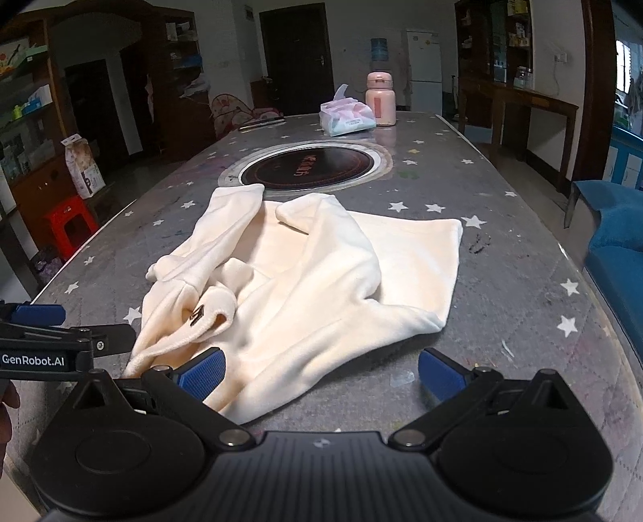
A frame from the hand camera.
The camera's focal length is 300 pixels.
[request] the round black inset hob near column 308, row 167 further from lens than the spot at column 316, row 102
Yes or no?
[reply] No.
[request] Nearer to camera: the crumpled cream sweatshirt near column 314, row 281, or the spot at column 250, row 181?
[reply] crumpled cream sweatshirt near column 314, row 281
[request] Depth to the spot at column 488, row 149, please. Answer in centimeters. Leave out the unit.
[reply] 271.1
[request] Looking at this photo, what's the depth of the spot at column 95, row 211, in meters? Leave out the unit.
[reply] 1.643
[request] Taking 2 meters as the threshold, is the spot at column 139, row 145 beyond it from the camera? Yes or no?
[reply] Yes.
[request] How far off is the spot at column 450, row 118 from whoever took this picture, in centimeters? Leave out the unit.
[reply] 373.7
